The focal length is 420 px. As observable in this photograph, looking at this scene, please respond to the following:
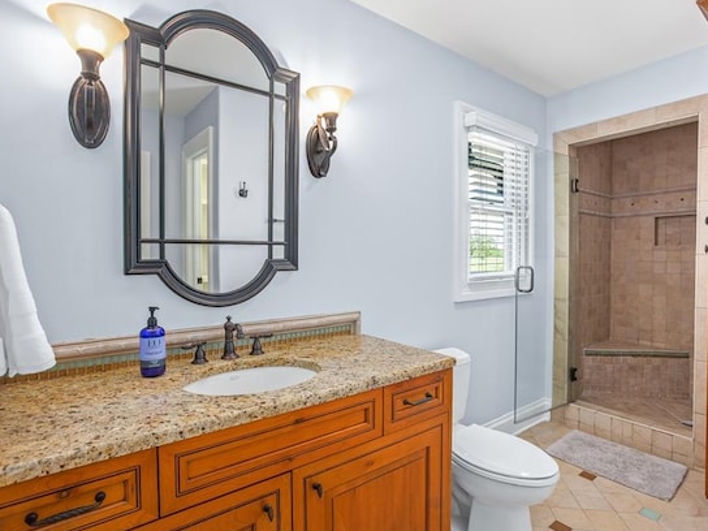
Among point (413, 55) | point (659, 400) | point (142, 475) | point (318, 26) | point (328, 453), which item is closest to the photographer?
point (142, 475)

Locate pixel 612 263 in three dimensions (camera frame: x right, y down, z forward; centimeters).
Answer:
(247, -2, 394)

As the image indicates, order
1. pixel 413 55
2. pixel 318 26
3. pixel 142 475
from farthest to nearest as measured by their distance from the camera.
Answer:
pixel 413 55 > pixel 318 26 > pixel 142 475

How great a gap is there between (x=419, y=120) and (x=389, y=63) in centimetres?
33

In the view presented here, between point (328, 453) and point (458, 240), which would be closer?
point (328, 453)

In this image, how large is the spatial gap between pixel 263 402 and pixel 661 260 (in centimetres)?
396

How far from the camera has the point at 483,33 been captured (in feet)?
7.39

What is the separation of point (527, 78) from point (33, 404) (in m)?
3.09

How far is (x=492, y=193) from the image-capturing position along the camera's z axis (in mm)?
2721

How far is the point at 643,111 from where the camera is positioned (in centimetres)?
262

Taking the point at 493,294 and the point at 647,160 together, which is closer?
the point at 493,294

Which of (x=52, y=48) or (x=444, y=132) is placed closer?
(x=52, y=48)

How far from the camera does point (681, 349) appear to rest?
3.51 metres

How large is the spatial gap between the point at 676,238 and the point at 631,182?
62 cm

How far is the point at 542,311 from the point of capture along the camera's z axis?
3.03m

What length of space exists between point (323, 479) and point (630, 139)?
4.10 m

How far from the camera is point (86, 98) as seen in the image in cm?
135

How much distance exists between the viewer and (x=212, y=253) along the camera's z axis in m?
1.61

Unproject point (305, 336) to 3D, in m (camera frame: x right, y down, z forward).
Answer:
(-0.21, 0.31, 1.85)

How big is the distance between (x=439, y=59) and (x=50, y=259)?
213cm

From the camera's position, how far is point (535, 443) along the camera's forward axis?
9.16 feet

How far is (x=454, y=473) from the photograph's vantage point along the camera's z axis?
1.86 meters

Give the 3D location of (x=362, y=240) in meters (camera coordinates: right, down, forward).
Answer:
(0.04, -0.12, 2.06)
